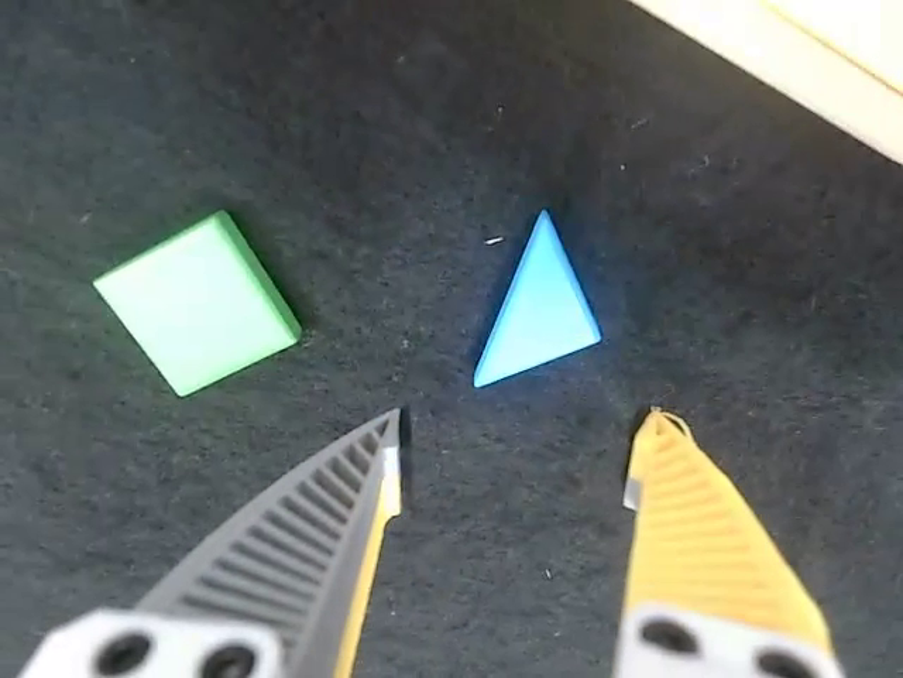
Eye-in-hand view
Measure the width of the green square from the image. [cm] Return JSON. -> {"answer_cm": 3.7}
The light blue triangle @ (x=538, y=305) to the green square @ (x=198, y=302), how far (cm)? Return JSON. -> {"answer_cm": 8.3}
